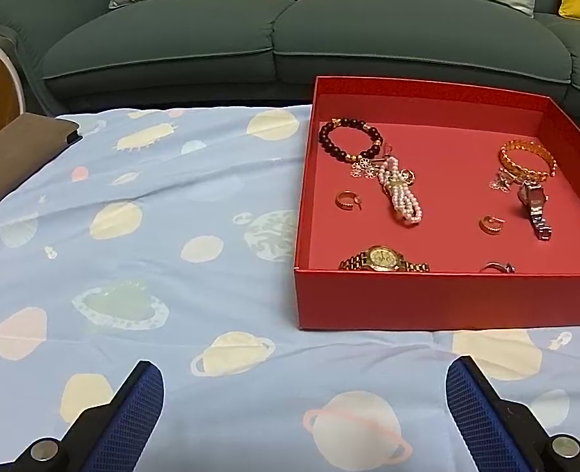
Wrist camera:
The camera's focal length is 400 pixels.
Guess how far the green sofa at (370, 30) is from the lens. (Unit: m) 0.792
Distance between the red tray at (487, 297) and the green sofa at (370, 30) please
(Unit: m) 0.778
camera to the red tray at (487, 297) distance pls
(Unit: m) 0.185
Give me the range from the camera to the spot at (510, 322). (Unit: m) 0.199
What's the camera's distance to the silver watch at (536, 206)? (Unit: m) 0.268
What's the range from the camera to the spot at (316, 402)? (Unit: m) 0.185
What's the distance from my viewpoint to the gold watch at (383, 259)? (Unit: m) 0.231
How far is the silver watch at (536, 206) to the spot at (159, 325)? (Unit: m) 0.279
